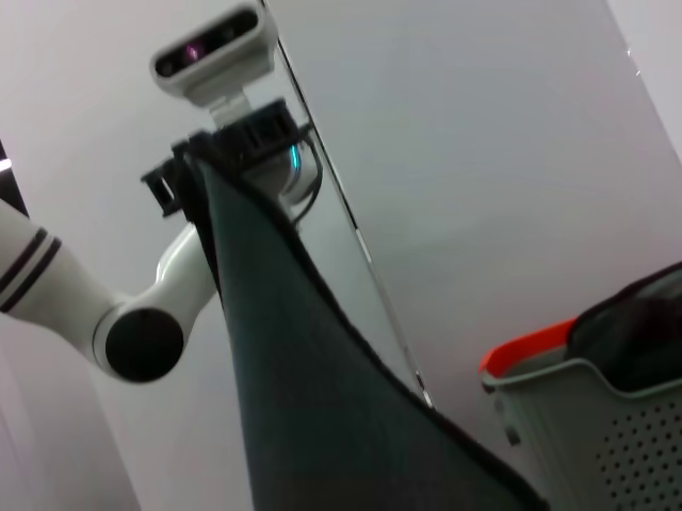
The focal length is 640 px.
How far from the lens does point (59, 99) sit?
84.8 cm

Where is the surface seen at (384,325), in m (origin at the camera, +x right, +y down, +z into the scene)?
(0.045, 0.085, 0.805)

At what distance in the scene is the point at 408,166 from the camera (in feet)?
2.697

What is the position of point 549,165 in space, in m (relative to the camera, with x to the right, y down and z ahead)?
(0.251, -0.115, 0.811)

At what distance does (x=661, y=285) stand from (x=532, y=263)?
0.156 meters

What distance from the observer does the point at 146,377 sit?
0.546 metres

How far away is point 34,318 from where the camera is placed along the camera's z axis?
540 millimetres

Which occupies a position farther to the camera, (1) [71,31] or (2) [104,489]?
(2) [104,489]

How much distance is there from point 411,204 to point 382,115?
0.122 meters

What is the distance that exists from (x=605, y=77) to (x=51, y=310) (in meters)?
0.690

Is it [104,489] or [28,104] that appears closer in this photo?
[28,104]

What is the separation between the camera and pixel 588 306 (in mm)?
788

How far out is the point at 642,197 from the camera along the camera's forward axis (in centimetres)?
79.8

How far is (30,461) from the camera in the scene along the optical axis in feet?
7.881

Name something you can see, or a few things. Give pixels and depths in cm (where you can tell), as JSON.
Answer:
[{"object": "towel", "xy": [309, 404]}, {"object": "storage box", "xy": [597, 426], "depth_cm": 47.8}]

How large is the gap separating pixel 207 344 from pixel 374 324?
21.3cm

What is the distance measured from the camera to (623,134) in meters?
0.809
